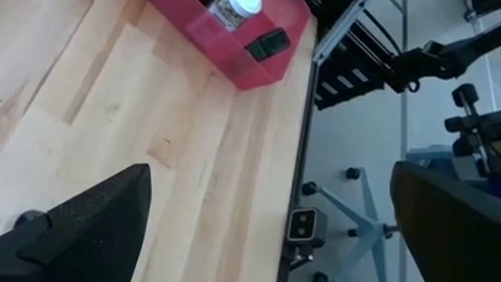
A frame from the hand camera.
I need to point straight at the white-capped jar located at (237,5). How much left/right, how much up/down?
Left: 1.1 cm, up: 0.9 cm
Along the approach vector, what's the offset from the TCP to the white-capped jar located at (237,5)?
A) 63.2 cm B) 101.2 cm C) 161.9 cm D) 39.5 cm
D
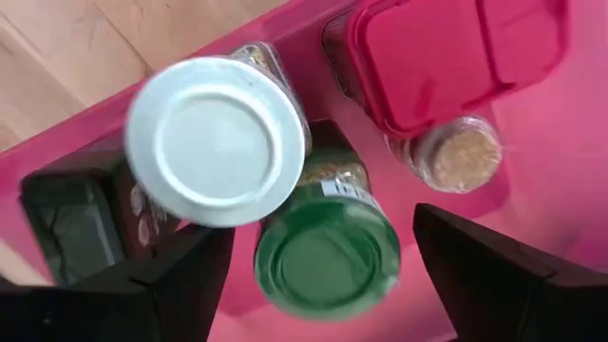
I need to point straight at the white-lidded jar located at (216,143). How much left/right, how much up/down?
A) left: 3.2 cm, down: 3.4 cm B) right: 3.2 cm, up: 3.4 cm C) left: 3.2 cm, up: 3.4 cm D) right: 3.2 cm, down: 3.4 cm
C
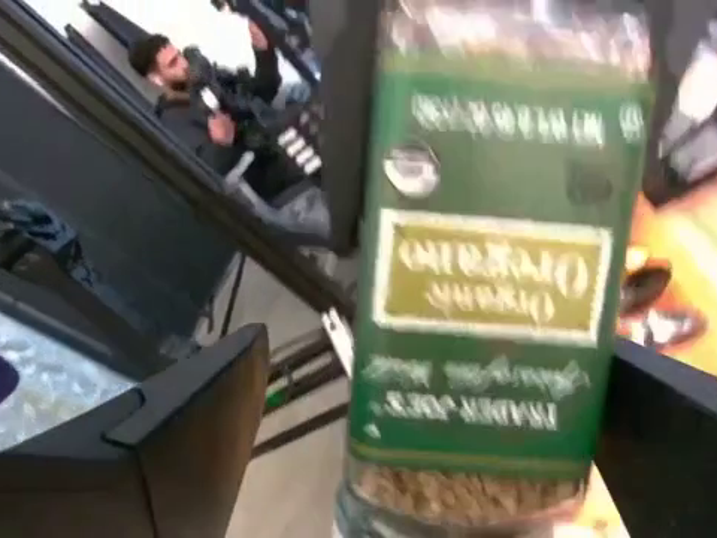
I need to point straight at the green-lidded jar located at (511,91). How much left/right, how much up/down?
A) right: 0.9 cm, up: 5.5 cm B) right: 0.9 cm, down: 5.5 cm
A
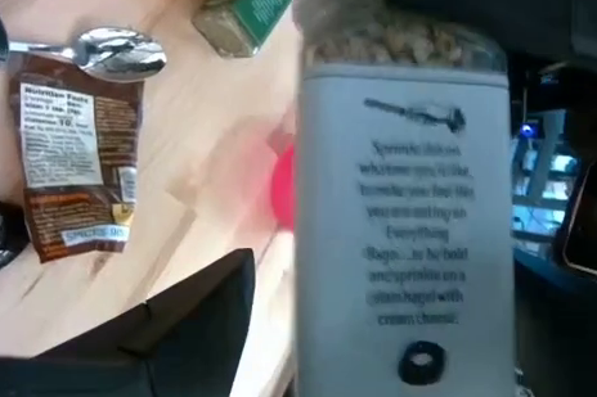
I need to point straight at the small brown snack packet located at (77,112). How much left/right, how much up/down?
A) right: 17.8 cm, up: 1.5 cm B) left: 17.8 cm, up: 1.5 cm
B
